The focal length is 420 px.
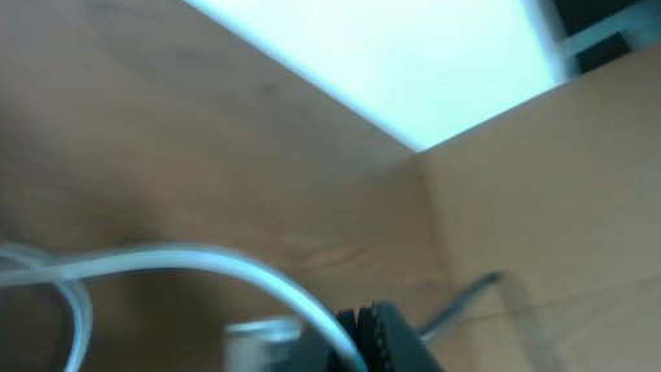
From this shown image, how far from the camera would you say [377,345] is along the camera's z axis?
0.076 metres

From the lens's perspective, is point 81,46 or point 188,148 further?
point 188,148

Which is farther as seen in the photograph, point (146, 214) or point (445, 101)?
point (445, 101)

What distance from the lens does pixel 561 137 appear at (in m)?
0.734

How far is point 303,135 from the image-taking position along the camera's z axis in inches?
25.84

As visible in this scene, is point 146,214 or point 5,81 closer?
point 5,81

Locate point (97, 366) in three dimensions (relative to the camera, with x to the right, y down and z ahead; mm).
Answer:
(-175, 135, 327)

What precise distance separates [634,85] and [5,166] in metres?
0.838

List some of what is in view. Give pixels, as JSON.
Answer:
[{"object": "white cord", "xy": [187, 256]}]

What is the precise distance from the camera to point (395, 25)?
619 mm

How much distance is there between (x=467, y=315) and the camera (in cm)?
77.2

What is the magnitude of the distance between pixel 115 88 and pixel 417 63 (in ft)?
1.507

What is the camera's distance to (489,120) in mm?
827

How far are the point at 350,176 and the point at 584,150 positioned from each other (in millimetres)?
406

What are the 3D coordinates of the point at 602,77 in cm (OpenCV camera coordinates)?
(47.5, -18.9, 70.9)

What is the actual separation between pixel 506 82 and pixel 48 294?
2.333 ft

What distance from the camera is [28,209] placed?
31.9 centimetres

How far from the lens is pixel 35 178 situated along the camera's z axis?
33.0 cm
